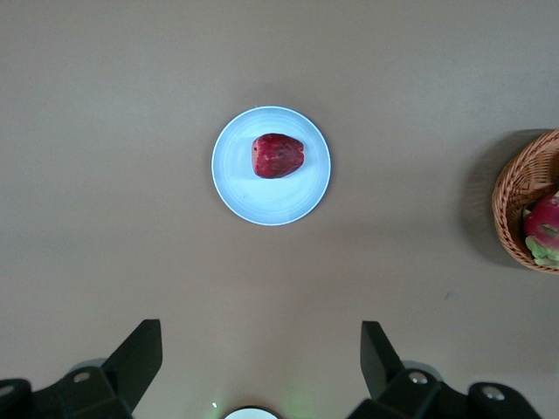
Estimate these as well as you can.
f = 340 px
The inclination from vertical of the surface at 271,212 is 68°.
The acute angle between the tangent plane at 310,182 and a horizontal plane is 16°.
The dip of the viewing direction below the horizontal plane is 78°.
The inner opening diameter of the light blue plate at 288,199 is 19cm.
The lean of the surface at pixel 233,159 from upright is 77°.
